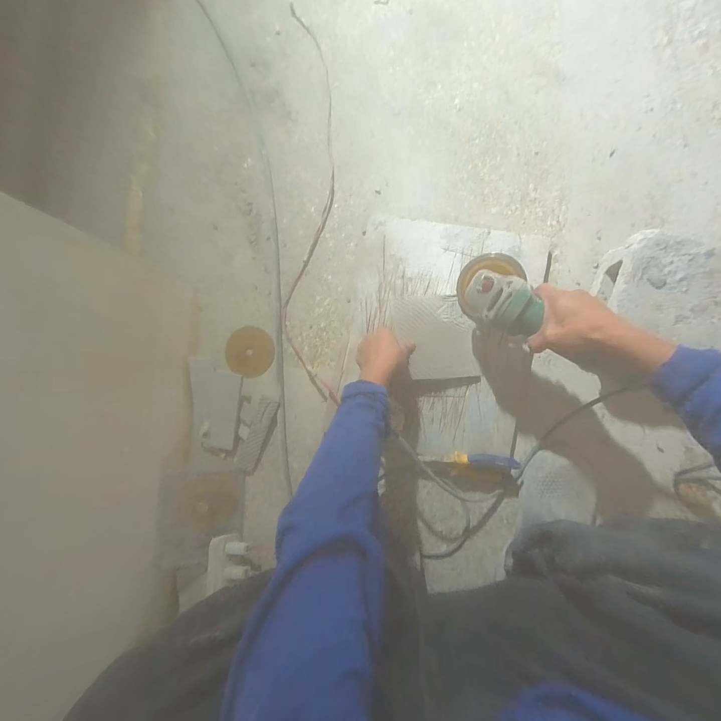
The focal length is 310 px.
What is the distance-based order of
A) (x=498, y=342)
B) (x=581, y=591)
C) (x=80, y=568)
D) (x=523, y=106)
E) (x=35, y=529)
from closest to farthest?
(x=581, y=591) → (x=35, y=529) → (x=80, y=568) → (x=498, y=342) → (x=523, y=106)

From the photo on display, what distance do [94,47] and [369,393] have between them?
103.7cm

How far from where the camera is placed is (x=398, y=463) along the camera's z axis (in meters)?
0.58

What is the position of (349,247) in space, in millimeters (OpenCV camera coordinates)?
(-23, -227, 633)

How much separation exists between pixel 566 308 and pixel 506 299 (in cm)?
7.2

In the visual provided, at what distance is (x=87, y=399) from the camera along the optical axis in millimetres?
378

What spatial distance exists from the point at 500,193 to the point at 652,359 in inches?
16.81

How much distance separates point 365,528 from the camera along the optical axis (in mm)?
298

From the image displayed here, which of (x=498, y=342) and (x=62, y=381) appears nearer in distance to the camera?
(x=62, y=381)

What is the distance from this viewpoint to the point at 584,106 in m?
0.60

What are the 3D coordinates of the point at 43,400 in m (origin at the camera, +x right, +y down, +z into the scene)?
(-0.305, 0.038, 0.303)

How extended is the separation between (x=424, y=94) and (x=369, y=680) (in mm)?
889

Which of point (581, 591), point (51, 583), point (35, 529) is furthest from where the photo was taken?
point (51, 583)

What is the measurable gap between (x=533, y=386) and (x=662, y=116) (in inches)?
22.05

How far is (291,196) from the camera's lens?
66.0 centimetres

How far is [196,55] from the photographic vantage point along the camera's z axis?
2.412 feet

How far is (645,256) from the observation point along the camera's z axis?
475mm

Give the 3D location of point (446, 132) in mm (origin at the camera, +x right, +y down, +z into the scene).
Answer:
(173, -457, 631)

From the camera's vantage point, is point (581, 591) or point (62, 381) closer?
point (581, 591)

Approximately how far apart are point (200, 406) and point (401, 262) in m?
0.48

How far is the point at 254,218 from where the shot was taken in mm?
668

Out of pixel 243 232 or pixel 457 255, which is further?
pixel 243 232

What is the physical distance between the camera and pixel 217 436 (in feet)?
1.99
